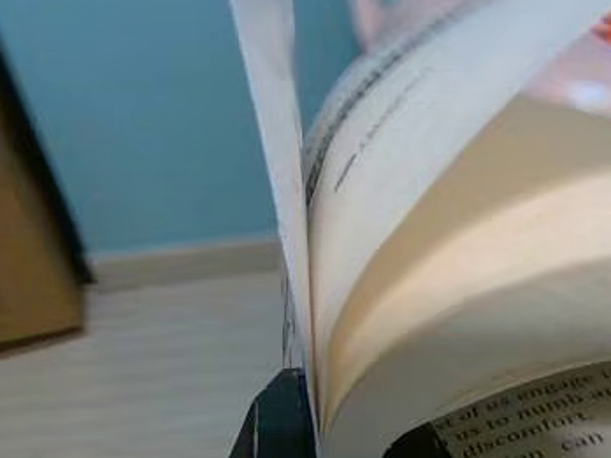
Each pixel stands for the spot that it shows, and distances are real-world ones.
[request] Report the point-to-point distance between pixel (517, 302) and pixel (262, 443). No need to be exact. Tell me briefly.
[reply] Close to 0.03 meters.
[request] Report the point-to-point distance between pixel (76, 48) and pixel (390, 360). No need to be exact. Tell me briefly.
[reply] Close to 0.84 meters.
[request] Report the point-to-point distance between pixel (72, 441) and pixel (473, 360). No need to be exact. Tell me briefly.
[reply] Close to 0.91 meters.
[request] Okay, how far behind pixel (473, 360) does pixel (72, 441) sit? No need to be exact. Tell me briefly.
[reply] Approximately 0.82 meters.
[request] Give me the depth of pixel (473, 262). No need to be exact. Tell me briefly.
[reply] It's roughly 0.07 meters from the lens.
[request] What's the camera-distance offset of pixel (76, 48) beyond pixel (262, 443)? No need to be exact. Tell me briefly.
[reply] Estimated 0.76 meters.
